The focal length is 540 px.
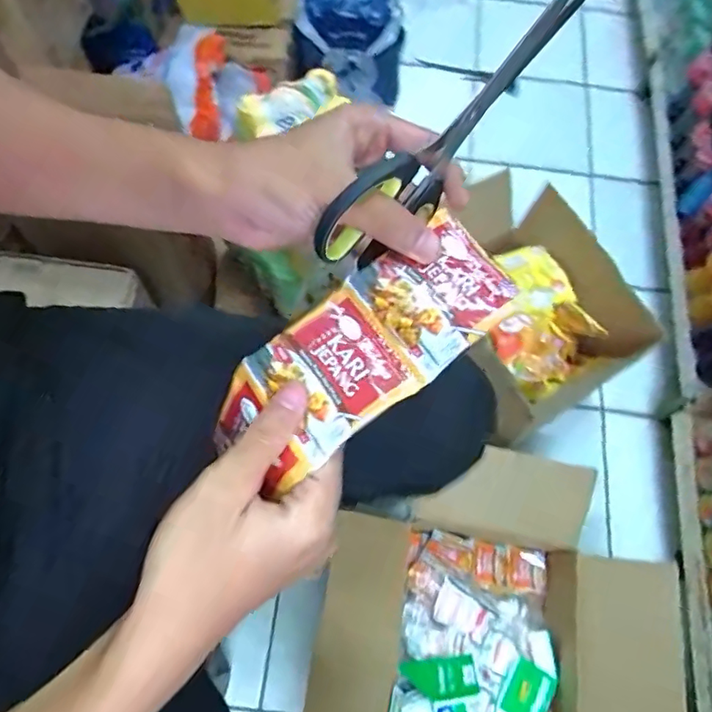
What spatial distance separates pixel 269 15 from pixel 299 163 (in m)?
1.18

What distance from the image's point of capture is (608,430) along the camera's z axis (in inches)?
44.96

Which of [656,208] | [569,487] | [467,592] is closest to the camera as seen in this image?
[569,487]

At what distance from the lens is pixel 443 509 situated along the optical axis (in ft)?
3.00

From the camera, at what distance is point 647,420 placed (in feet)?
3.58

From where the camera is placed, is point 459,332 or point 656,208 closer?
point 459,332

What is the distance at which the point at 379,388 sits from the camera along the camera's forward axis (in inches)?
10.73

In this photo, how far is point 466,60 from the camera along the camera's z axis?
5.502 feet

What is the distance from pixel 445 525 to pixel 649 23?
148.4 cm

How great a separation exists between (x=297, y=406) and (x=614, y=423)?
1045 millimetres

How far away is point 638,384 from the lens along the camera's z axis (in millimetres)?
1090

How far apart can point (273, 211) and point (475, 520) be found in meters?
0.76

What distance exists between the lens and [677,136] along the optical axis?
119.5 cm

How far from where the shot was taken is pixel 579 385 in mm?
1015

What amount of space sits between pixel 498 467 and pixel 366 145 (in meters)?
0.69

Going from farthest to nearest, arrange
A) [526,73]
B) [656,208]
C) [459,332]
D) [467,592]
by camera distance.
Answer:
[526,73]
[656,208]
[467,592]
[459,332]

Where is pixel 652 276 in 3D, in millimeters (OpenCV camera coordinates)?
(699, -188, 1269)

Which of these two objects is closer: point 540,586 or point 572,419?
point 540,586

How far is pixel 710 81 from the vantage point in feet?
3.76

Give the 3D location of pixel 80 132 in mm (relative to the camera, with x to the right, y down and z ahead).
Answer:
(-152, -123, 296)

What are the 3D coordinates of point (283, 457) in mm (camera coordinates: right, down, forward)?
(-37, 53, 279)

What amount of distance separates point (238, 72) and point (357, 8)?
30.4 centimetres

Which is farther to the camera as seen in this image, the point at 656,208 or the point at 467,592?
the point at 656,208
